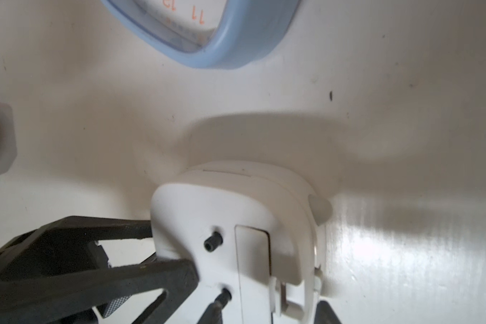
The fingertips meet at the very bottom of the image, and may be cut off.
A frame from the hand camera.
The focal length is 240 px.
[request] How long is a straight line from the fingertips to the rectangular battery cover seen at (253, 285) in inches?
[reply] 0.6 in.
